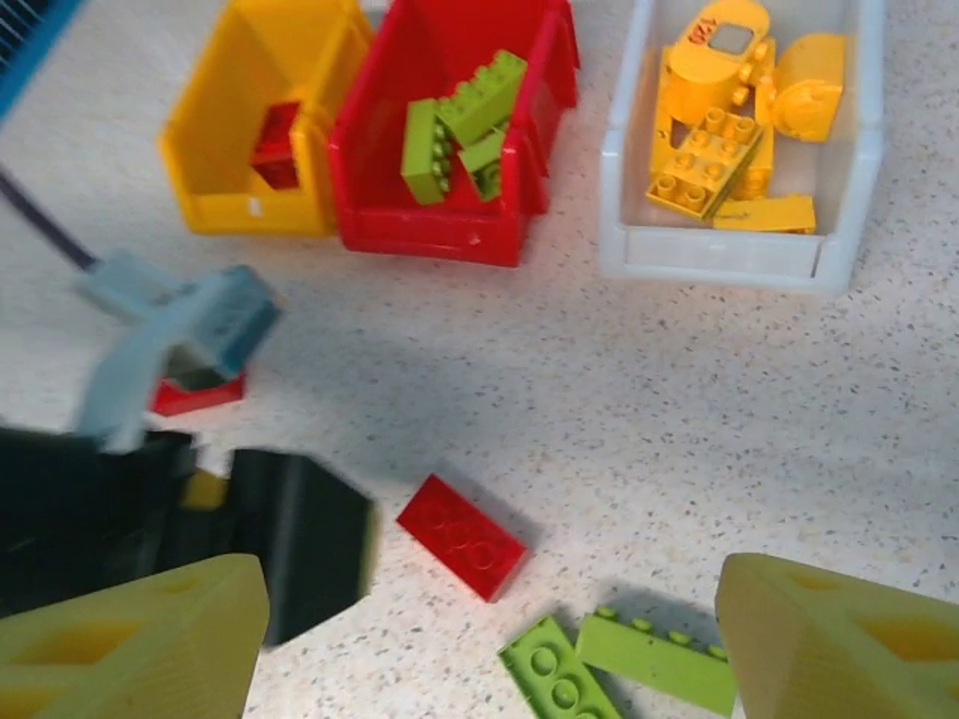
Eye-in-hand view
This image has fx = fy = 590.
Does the claw lie to the right of the light-green plastic brick located at (x=561, y=689) here?
[A] No
[B] Yes

[A]

Which way, right or left, should the yellow lego located at (x=697, y=179) be shifted to be centred horizontally in the image?
[A] right
[B] left

[B]

To reach the light-green plastic brick located at (x=561, y=689) in this image, which way should the yellow lego located at (x=697, y=179) go vertically?
[A] up
[B] down

[B]

